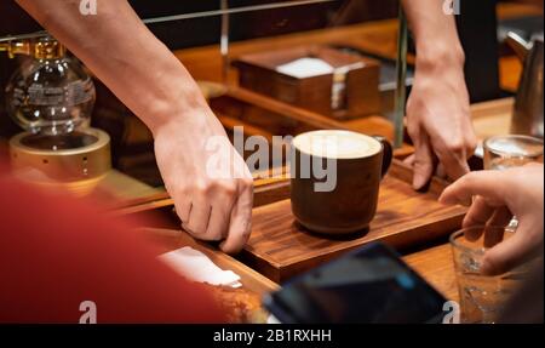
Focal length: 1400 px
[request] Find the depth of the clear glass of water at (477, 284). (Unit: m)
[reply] I'd estimate 1.154 metres.
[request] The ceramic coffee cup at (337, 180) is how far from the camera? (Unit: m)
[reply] Close to 1.321 metres.
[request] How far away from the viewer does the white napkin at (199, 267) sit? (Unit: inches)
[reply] Estimated at 50.2 inches.
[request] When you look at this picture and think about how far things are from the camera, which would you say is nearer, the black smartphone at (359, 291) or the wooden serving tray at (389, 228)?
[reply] The black smartphone is the nearer one.
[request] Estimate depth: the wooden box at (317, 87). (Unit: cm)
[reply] I'd say 176.3 centimetres.
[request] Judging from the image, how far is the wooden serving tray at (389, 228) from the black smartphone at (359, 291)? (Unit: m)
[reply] Best guess: 0.394 metres.
